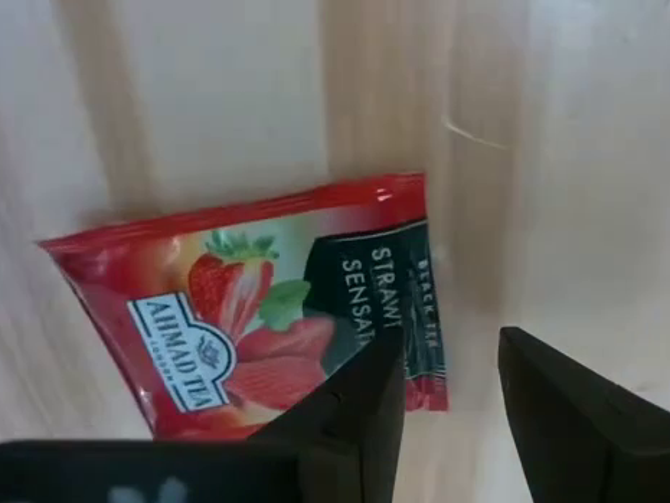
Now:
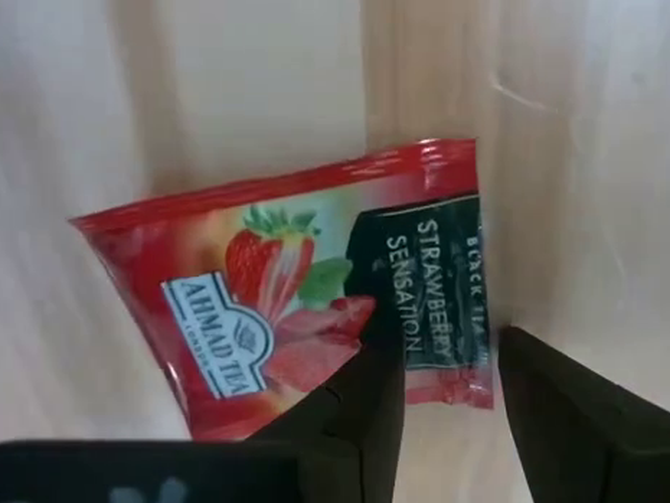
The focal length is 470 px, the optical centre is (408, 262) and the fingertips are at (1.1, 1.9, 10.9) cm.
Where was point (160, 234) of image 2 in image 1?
[125, 256]
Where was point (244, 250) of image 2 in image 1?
[206, 272]
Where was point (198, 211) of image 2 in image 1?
[161, 235]
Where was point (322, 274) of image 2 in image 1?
[281, 295]
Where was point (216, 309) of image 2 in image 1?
[180, 326]
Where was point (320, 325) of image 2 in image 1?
[280, 344]
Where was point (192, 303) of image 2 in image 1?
[157, 321]
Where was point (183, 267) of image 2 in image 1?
[148, 287]
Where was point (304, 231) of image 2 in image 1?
[264, 255]
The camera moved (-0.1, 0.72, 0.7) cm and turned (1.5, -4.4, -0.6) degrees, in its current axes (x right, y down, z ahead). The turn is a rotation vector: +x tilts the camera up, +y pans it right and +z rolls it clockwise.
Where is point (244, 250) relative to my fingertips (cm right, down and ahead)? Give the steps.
Match in image 1: (206, 272)
Lens distortion: small
With the camera's turn undone = (206, 272) rotated by (-1.5, 4.4, 0.6) degrees = (247, 282)
Disparity in y = 282 - 250 = 32 px
Pixels from centre = 282 - 262 = 20 px
Depth = (focal length * move down - pixels from centre * move ahead) / disparity = (470 * 0.72 - 20 * 0.7) / 32 = (338.4 - 14) / 32 = 324.4 / 32 = 10.1 cm
Right of the camera = (x - centre x) * depth / focal length = (244 - 408) * 10.1 / 470 = -3.5 cm
Down from the camera = (y - centre y) * depth / focal length = (250 - 262) * 10.1 / 470 = -0.3 cm
From the fingertips = (right, down, depth) - fingertips = (-3.5, -0.3, 10.1) - (1.1, 1.9, 10.9) = (-4.6, -2.2, -0.8) cm
Would closing now pinch that exact spot? no
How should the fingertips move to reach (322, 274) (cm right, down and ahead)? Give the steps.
Match in image 1: (281, 295)
Lens distortion: small
With the camera's turn undone = (281, 295) rotated by (-1.5, 4.4, 0.6) degrees = (318, 306)
Disparity in y = 306 - 274 = 32 px
Pixels from centre = 306 - 262 = 44 px
Depth = (focal length * move down - pixels from centre * move ahead) / disparity = (470 * 0.72 - 44 * 0.7) / 32 = (338.4 - 30.8) / 32 = 307.6 / 32 = 9.6 cm
Right of the camera = (x - centre x) * depth / focal length = (322 - 408) * 9.6 / 470 = -1.8 cm
Down from the camera = (y - centre y) * depth / focal length = (274 - 262) * 9.6 / 470 = 0.2 cm
From the fingertips = (right, down, depth) - fingertips = (-1.8, 0.2, 9.6) - (1.1, 1.9, 10.9) = (-2.9, -1.7, -1.3) cm
Would closing now pinch that exact spot? no
